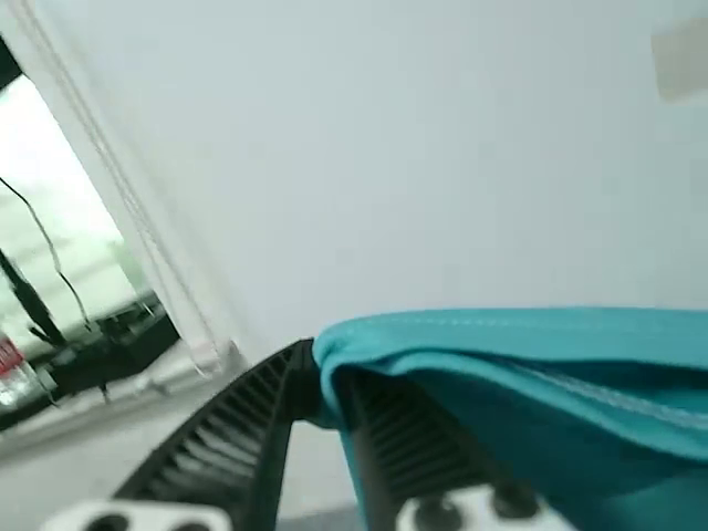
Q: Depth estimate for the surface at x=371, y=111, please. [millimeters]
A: Roughly 543 mm
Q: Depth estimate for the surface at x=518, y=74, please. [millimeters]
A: Roughly 495 mm
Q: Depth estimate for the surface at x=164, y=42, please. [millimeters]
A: Roughly 569 mm
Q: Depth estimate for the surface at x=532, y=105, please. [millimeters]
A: Roughly 502 mm
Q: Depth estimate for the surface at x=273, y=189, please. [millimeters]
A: Roughly 603 mm
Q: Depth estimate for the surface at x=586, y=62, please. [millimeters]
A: Roughly 477 mm
